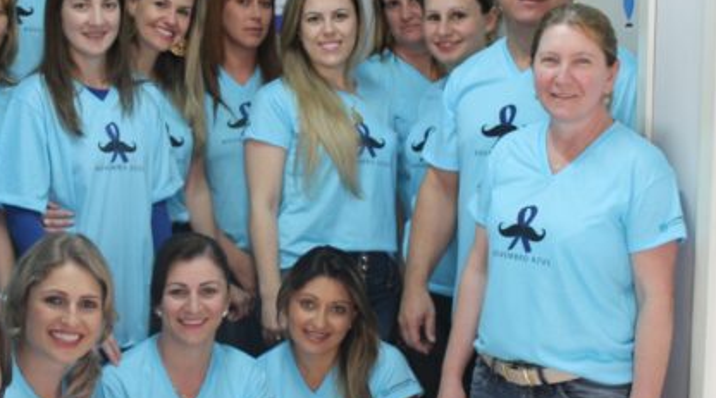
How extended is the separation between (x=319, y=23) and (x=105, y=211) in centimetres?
65

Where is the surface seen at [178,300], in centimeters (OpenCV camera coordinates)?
(-36, 20, 288)

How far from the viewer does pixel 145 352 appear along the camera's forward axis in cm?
295

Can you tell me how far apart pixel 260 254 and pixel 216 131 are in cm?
33

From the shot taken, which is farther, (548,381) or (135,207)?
(135,207)

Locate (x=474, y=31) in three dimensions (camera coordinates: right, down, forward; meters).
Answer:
(0.26, -0.38, 3.35)

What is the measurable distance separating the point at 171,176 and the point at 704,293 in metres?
1.27

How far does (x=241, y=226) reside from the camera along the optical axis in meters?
3.37

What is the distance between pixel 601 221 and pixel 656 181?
11cm

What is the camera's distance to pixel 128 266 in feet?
10.1

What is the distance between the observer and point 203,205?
11.1 feet

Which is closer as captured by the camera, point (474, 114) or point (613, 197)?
point (613, 197)

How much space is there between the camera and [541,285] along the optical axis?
2505mm

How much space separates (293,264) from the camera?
10.7ft

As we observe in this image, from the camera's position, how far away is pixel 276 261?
3229 mm

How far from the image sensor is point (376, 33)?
144 inches

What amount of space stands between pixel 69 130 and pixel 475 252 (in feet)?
3.00

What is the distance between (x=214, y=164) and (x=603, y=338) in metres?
1.22

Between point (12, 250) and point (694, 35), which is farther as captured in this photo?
point (12, 250)

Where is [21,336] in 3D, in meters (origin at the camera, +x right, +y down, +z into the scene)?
(-0.62, 0.26, 2.64)

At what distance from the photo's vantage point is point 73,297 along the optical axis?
2615 mm
